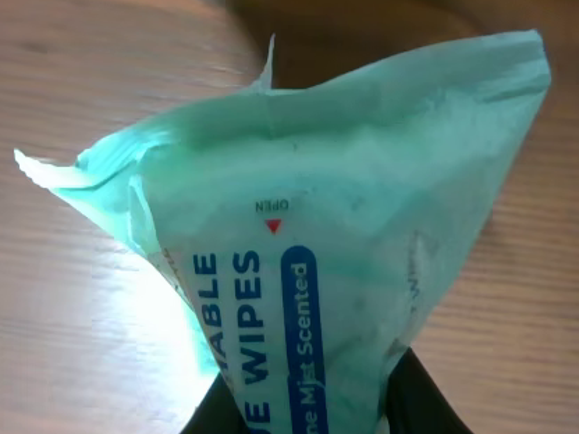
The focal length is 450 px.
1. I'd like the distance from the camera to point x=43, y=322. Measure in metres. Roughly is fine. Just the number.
0.17
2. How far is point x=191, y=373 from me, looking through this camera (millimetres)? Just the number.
180
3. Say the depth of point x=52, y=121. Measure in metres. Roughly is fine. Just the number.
0.15
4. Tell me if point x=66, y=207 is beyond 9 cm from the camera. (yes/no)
Yes.
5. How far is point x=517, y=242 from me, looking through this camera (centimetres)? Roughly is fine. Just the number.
16
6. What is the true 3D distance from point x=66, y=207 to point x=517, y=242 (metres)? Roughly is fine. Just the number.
0.16
